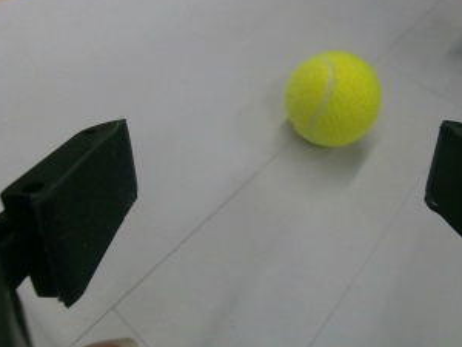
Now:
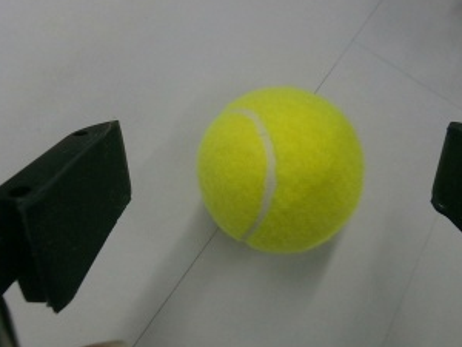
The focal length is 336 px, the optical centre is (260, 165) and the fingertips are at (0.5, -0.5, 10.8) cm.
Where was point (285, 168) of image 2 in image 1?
[340, 83]
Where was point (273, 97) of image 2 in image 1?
[333, 54]
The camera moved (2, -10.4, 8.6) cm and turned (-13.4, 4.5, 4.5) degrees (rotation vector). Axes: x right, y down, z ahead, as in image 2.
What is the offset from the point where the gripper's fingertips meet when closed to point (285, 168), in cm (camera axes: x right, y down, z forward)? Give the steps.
In image 1: (340, 83)
Lens distortion: small
With the camera's turn undone = (340, 83) rotated by (13.4, -4.5, -4.5) degrees = (308, -11)
Parallax in y = -11 - 168 = -179 px
Pixels from centre = -11 - 165 = -176 px
Depth = (focal length * move down - pixels from centre * move ahead) / parallax = (336 * (-10.4) - (-176) * 8.6) / (-179) = (-3494.4 - (-1513.6)) / (-179) = -1980.8 / (-179) = 11.1 cm
Right of the camera = (x - centre x) * depth / focal length = (285 - 260) * 11.1 / 336 = 0.8 cm
Down from the camera = (y - centre y) * depth / focal length = (168 - 165) * 11.1 / 336 = 0.1 cm
Offset = (right, down, depth) - fingertips = (0.8, 0.1, 11.1) - (0.5, -0.5, 10.8) = (0.3, 0.6, 0.3) cm
Would the fingertips close on that exact spot? yes
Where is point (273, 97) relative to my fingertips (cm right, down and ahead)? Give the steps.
In image 1: (333, 54)
Lens distortion: small
With the camera's turn undone = (333, 54) rotated by (13.4, -4.5, -4.5) degrees = (299, -45)
Parallax in y = -45 - 97 = -142 px
Pixels from centre = -45 - 165 = -210 px
Depth = (focal length * move down - pixels from centre * move ahead) / parallax = (336 * (-10.4) - (-210) * 8.6) / (-142) = (-3494.4 - (-1806)) / (-142) = -1688.4 / (-142) = 11.9 cm
Right of the camera = (x - centre x) * depth / focal length = (273 - 260) * 11.9 / 336 = 0.5 cm
Down from the camera = (y - centre y) * depth / focal length = (97 - 165) * 11.9 / 336 = -2.4 cm
Offset = (right, down, depth) - fingertips = (0.5, -2.4, 11.9) - (0.5, -0.5, 10.8) = (0.0, -1.9, 1.1) cm
Would the fingertips close on that exact spot? no
